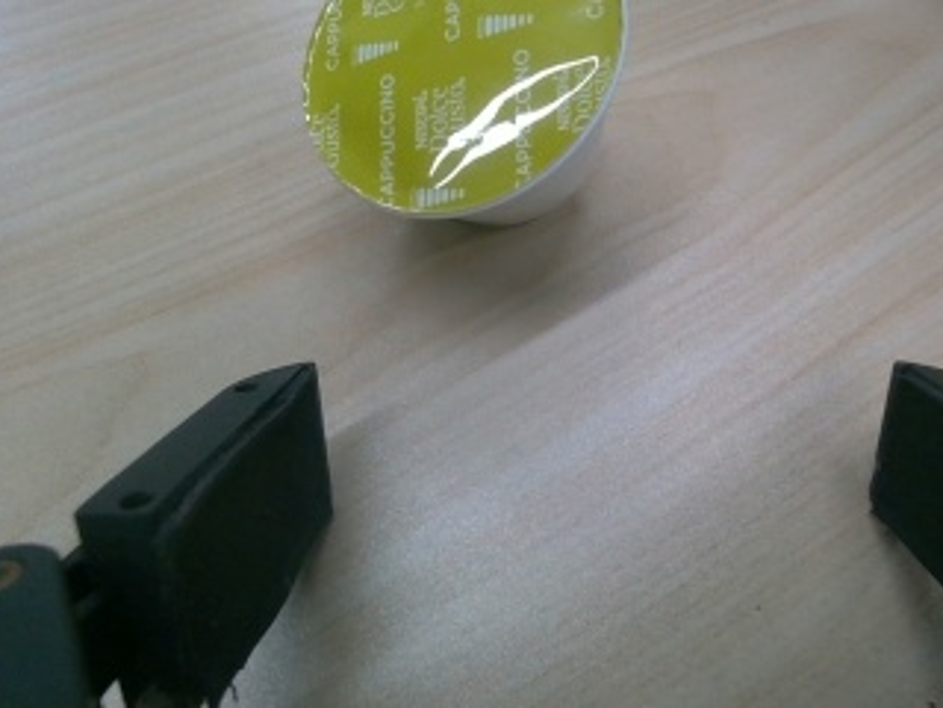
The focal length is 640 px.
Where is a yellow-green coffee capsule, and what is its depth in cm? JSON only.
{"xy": [464, 101], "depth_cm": 9.9}
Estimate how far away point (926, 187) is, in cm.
13.6
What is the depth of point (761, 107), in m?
0.146
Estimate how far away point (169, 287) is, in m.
0.125
